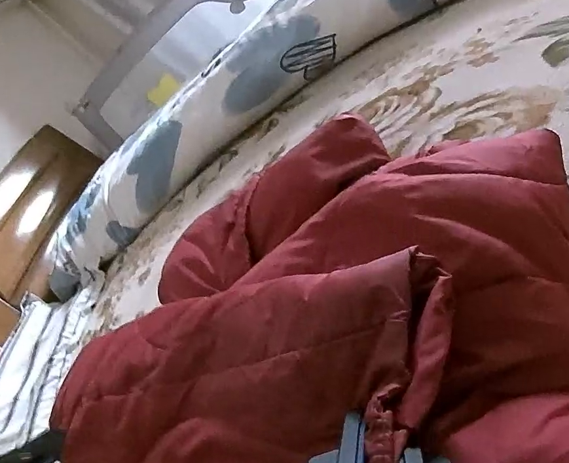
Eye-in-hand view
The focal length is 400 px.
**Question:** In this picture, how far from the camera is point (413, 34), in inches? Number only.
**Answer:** 19.8

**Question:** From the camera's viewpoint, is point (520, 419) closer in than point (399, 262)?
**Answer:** Yes

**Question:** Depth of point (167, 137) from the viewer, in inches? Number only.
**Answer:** 31.0

